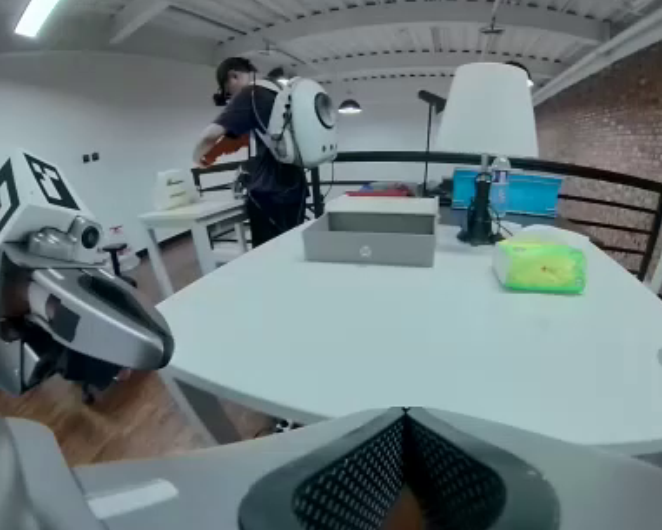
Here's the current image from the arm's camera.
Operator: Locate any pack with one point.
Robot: 544,265
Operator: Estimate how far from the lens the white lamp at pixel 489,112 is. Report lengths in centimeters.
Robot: 37.8
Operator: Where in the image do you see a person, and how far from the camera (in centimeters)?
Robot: 263,164, 135.6 centimeters
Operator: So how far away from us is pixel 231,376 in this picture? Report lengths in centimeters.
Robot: 25.1
